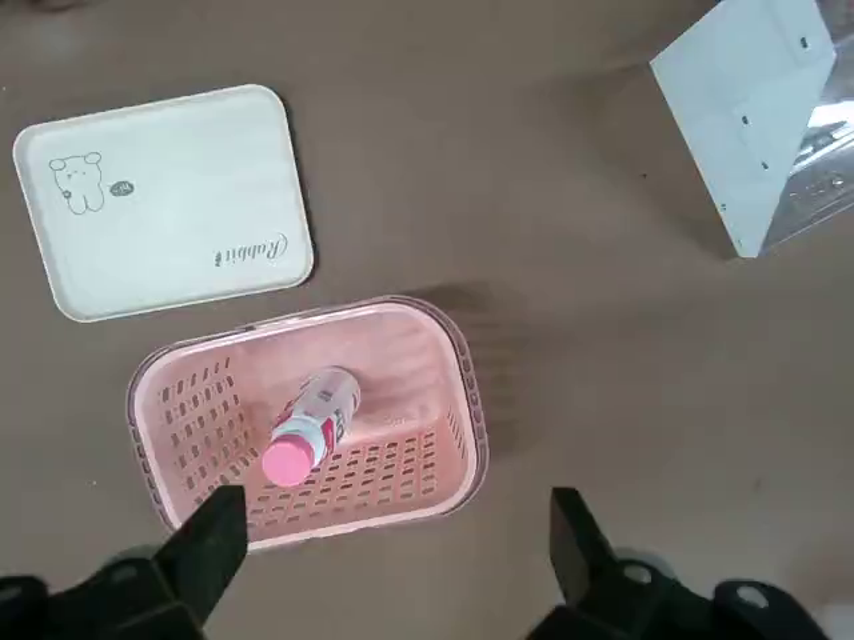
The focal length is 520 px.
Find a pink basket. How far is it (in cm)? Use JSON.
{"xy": [206, 399], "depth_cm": 53.5}
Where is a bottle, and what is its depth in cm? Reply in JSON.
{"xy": [312, 423], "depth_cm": 44.5}
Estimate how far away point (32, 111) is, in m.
0.569
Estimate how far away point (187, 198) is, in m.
0.577
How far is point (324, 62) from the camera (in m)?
0.556
